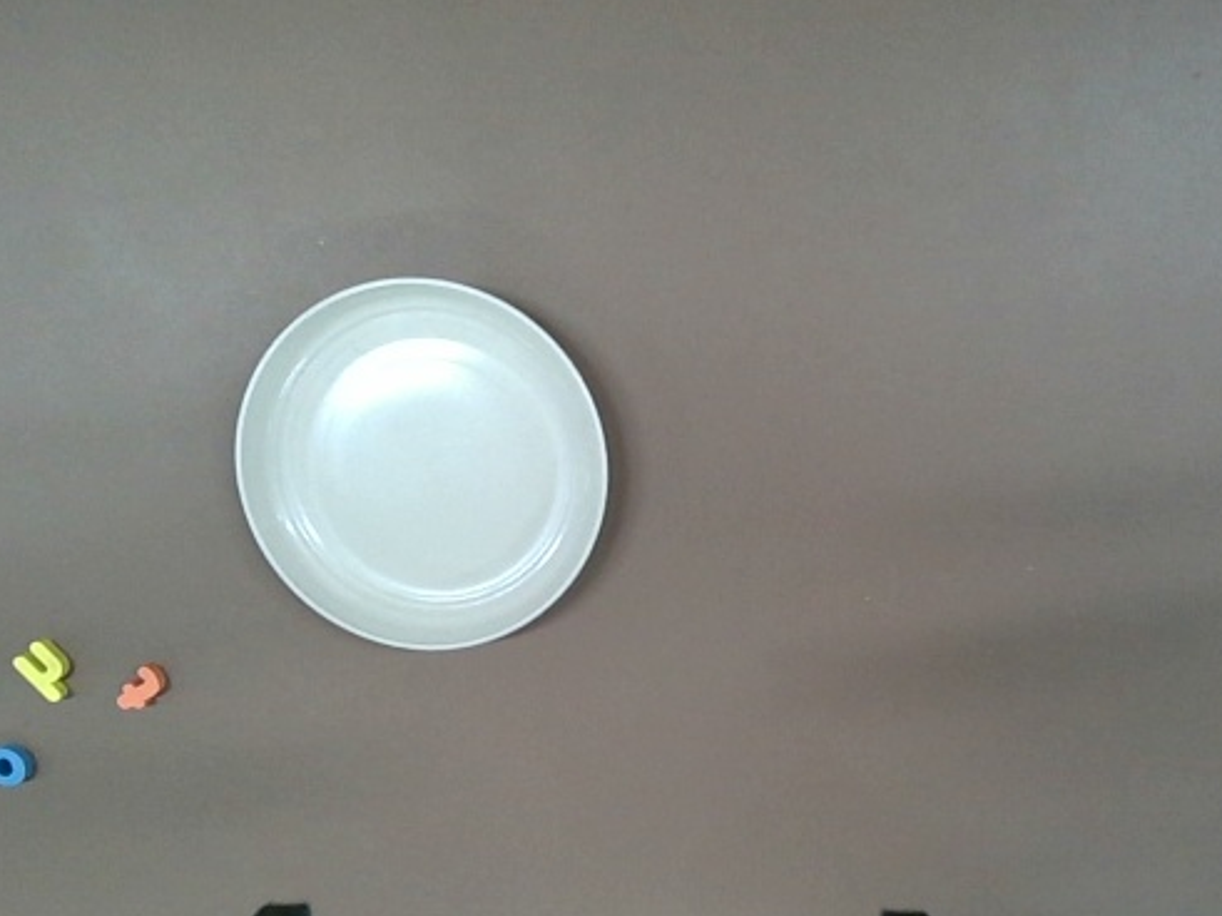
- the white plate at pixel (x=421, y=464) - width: 197 mm
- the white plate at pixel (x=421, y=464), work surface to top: 20 mm
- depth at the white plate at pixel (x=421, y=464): 532 mm
